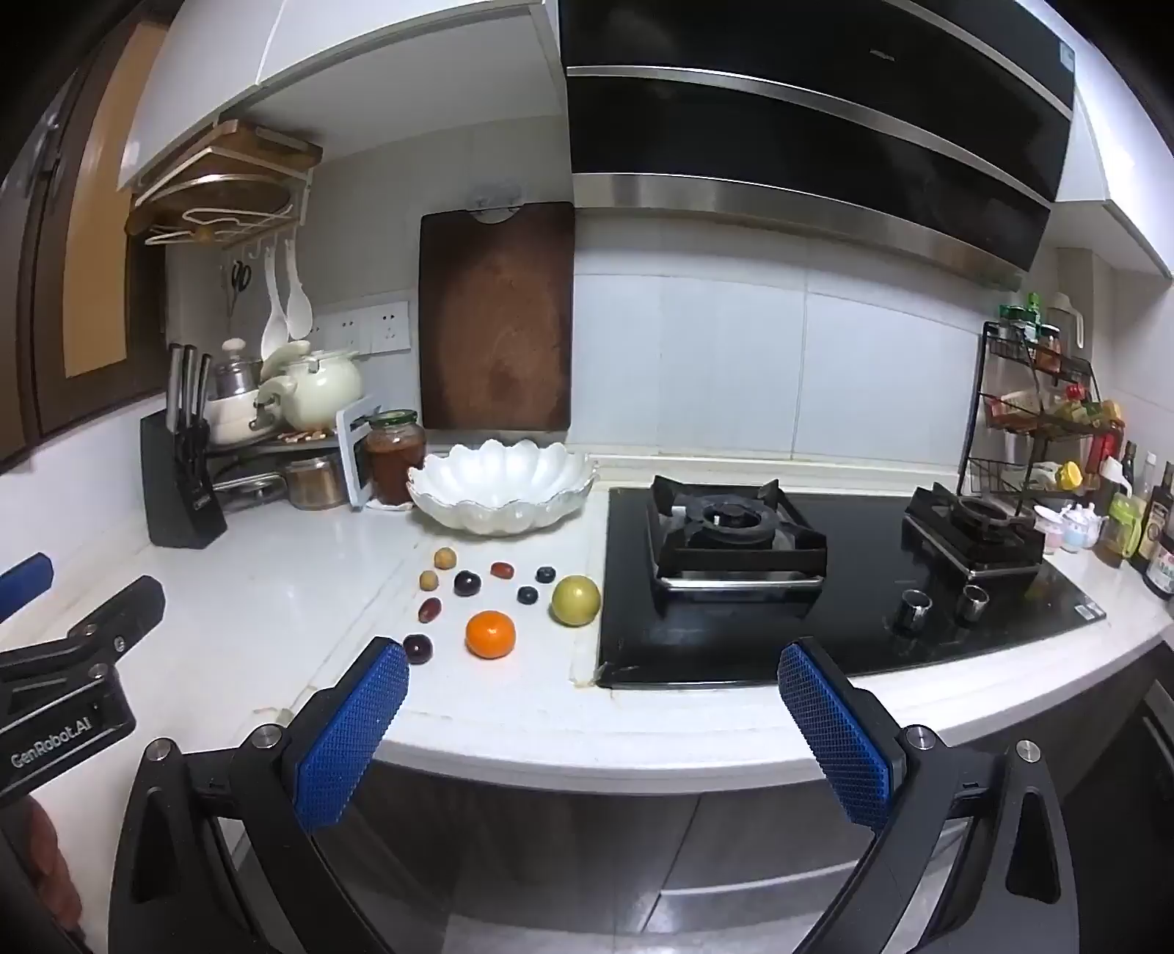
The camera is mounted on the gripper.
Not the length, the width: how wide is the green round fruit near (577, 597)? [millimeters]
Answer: 47
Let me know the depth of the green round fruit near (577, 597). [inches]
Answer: 16.4
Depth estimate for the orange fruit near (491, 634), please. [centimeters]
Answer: 37.8
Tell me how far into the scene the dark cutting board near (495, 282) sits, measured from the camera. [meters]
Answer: 0.663
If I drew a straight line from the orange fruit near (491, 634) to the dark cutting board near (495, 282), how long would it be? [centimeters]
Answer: 55.8
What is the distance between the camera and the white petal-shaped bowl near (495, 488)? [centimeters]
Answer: 73.8
